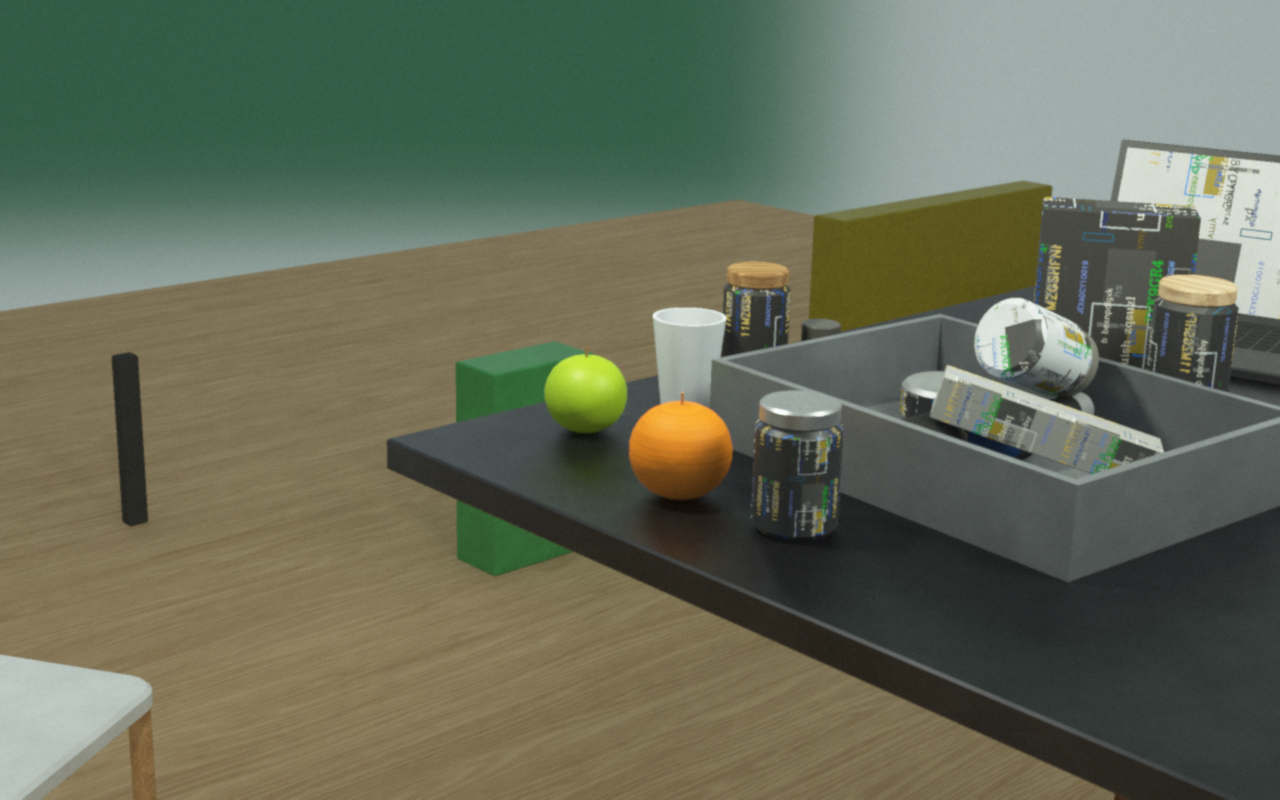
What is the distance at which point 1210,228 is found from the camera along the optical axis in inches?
78.97

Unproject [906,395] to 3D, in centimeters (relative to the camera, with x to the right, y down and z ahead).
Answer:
(24.7, -0.4, 161.0)

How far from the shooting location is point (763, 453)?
1318 mm

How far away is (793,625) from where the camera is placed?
120.5 cm

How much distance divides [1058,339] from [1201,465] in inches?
7.33

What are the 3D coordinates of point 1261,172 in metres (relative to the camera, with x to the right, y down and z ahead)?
(0.708, -0.259, 1.979)

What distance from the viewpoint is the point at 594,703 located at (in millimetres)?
3106

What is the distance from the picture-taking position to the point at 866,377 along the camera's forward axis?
1661mm

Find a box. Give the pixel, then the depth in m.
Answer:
[1038, 424], 1.400 m

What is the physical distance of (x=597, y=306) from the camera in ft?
19.446

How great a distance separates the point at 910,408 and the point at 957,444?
0.280m

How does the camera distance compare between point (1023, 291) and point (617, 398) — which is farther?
point (1023, 291)

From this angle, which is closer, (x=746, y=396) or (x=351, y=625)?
(x=746, y=396)

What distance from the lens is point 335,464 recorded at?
169.51 inches

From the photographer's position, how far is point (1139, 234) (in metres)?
1.613

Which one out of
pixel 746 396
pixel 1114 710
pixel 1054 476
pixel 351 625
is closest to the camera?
pixel 1114 710

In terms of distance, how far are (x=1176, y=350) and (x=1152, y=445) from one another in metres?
0.179

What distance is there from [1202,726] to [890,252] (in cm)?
336.8
